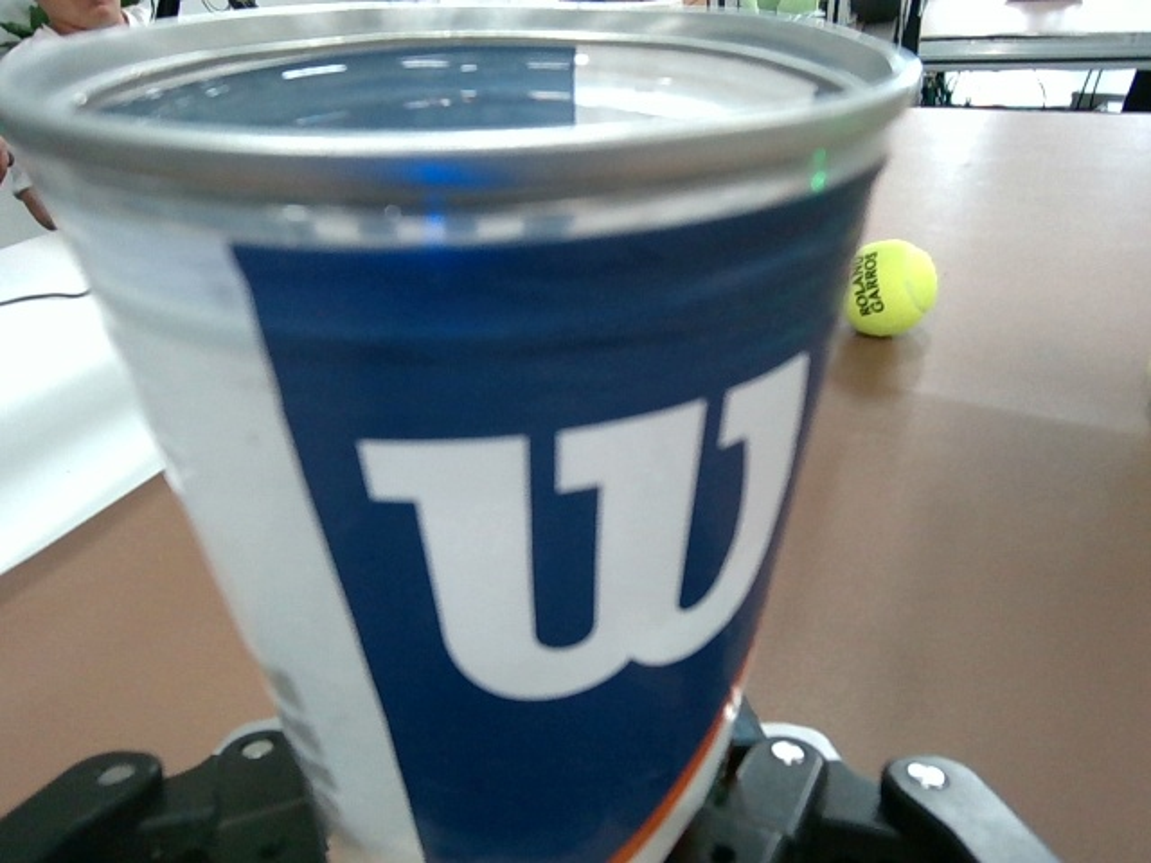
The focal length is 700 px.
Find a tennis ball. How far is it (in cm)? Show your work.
Location: (889, 297)
Edge pixels: (890, 240), (890, 335)
Span in the image = 335 - 240 = 95 px
Actual span ≈ 6.6 cm
Distance from the camera = focal length · actual span / span in the image = 700 · 6.6 / 95 = 48.6 cm
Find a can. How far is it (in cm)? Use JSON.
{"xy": [470, 286], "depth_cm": 5.2}
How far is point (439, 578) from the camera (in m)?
0.065
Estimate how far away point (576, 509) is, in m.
0.063
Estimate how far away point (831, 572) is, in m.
0.337
